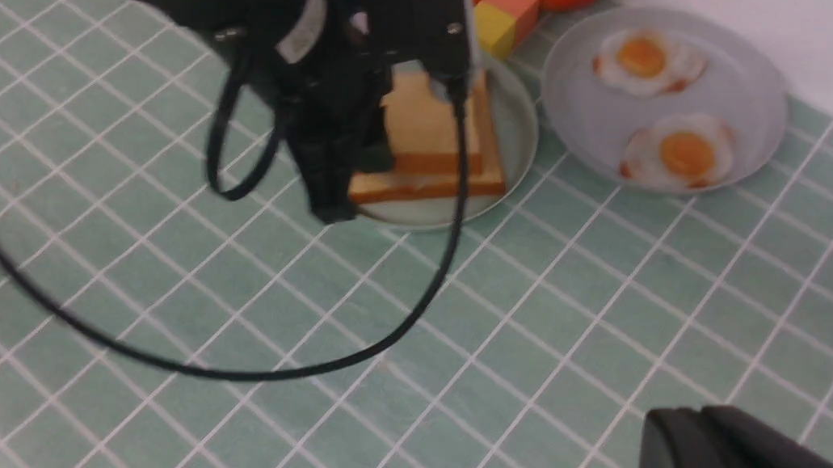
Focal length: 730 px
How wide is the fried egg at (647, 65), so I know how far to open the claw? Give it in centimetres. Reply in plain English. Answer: It measures about 7.9cm.
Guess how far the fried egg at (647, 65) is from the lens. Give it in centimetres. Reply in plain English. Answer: 61.1cm or so.
